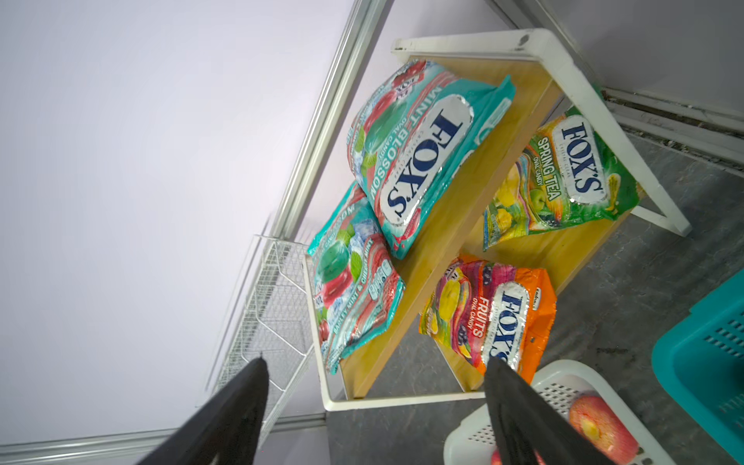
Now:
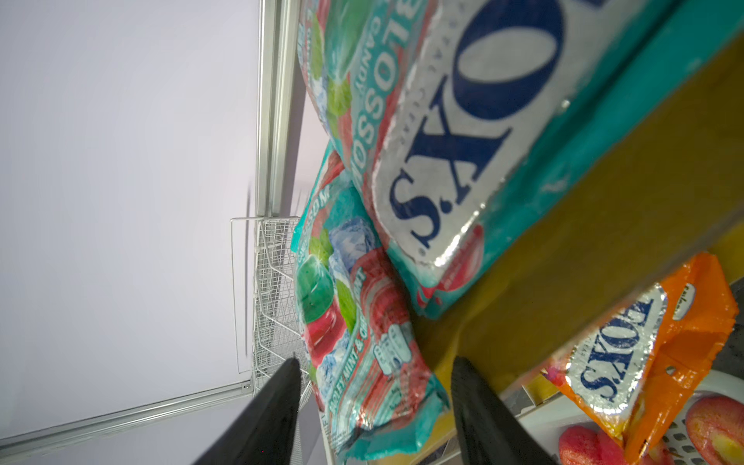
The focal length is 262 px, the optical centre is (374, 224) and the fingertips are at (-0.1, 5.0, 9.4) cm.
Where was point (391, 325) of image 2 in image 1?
[382, 263]
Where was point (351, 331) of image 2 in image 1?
[356, 281]
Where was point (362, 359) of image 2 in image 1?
[360, 295]
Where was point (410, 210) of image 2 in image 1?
[395, 202]
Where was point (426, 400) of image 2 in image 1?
[395, 294]
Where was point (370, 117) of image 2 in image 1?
[384, 168]
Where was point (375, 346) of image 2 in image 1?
[369, 285]
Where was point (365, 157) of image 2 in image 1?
[379, 183]
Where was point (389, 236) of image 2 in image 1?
[385, 216]
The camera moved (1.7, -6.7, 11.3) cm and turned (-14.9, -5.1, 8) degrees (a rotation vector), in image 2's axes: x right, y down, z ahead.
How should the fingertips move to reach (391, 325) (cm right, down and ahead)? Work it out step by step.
Match in image 1: (382, 263)
Lens distortion: small
Corrected for the turn = (382, 263) rotated by (14.9, 5.1, -8) degrees = (406, 192)
Parallax in y = 192 − 325 = -133 px
Pixels from centre = 192 − 224 = -32 px
Depth = (focal length × move down − pixels from centre × move ahead) / parallax = (262 × (-6.7) − (-32) × 11.3) / (-133) = (-1755.4 − (-361.6)) / (-133) = -1393.8 / (-133) = 10.5 cm
Right of the camera ≈ 0.7 cm
Down from the camera ≈ 3.8 cm
From the fingertips = (right, down, depth) − fingertips = (0.7, 3.8, 10.5) − (-0.1, 5.0, 9.4) = (0.8, -1.2, 1.1) cm
Would closing now pinch that exact spot? no
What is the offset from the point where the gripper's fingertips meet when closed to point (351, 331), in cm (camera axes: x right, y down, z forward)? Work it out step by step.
Match in image 1: (356, 281)
Lens distortion: small
Corrected for the turn = (356, 281) rotated by (14.9, 5.1, -8) degrees = (383, 212)
Parallax in y = 212 − 331 = -119 px
Pixels from centre = 212 − 224 = -12 px
Depth = (focal length × move down − pixels from centre × move ahead) / parallax = (262 × (-6.7) − (-12) × 11.3) / (-119) = (-1755.4 − (-135.6)) / (-119) = -1619.8 / (-119) = 13.6 cm
Right of the camera ≈ -1.2 cm
Down from the camera ≈ 5.2 cm
From the fingertips = (right, down, depth) − fingertips = (-1.2, 5.2, 13.6) − (-0.1, 5.0, 9.4) = (-1.1, 0.2, 4.2) cm
Would closing now pinch that exact spot? no
